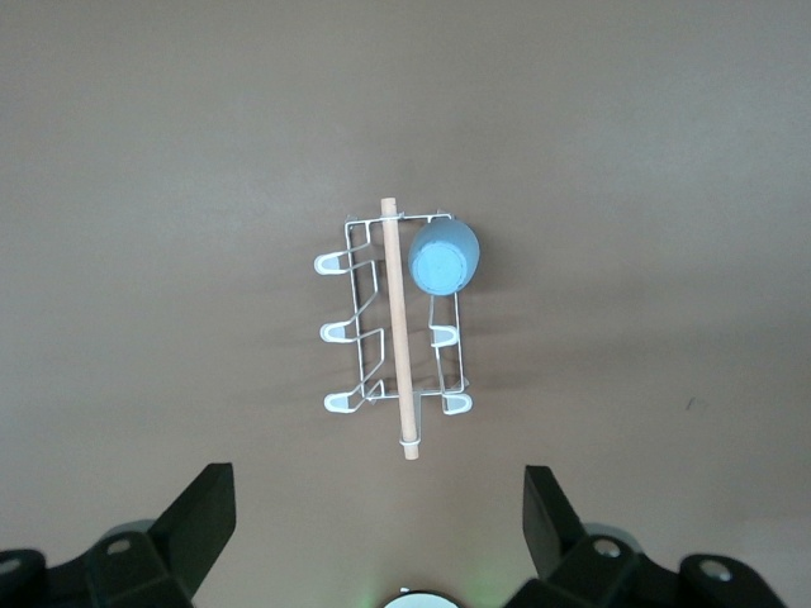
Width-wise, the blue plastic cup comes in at six centimetres.
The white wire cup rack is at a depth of sixty-two centimetres.
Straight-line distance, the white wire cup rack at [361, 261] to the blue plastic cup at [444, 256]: nineteen centimetres.
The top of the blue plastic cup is seventeen centimetres above the table.
